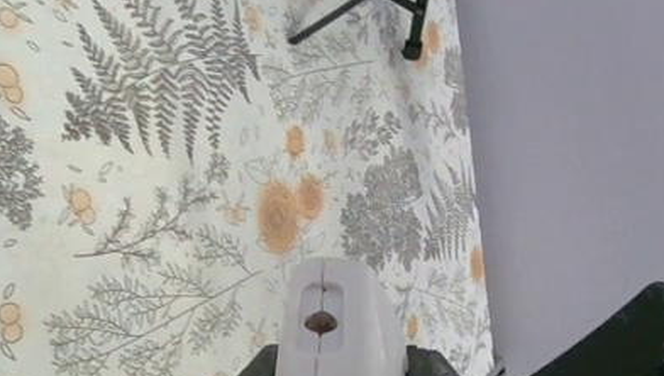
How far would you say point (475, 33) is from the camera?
0.783 m

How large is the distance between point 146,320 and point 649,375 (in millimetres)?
257

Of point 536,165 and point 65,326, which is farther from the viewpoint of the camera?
point 536,165

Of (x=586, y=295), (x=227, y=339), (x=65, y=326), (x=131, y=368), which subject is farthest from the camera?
(x=586, y=295)

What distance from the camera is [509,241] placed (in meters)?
0.795

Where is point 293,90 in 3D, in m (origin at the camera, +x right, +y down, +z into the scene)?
(-0.024, -0.062, 0.489)

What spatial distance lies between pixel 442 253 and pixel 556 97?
20.9cm

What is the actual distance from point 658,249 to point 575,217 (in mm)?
89

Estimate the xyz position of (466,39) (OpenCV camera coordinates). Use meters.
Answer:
(0.144, -0.155, 0.788)

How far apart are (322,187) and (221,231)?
0.379ft

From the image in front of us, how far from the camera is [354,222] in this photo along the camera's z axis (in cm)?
54.8

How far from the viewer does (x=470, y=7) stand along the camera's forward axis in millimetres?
783

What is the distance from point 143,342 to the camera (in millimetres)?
353

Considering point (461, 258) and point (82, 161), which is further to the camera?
point (461, 258)

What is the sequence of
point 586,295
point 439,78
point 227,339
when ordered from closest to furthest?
point 227,339 < point 439,78 < point 586,295

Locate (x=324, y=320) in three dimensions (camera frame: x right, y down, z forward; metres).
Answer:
(-0.001, 0.021, 0.116)

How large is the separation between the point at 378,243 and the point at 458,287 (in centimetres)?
17.4

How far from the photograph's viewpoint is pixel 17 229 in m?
0.301

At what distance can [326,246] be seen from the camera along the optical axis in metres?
0.509

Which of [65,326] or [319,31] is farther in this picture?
[319,31]

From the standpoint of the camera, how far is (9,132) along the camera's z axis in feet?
0.998

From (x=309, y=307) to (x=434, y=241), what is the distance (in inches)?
22.32

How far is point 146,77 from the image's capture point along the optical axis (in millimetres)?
374
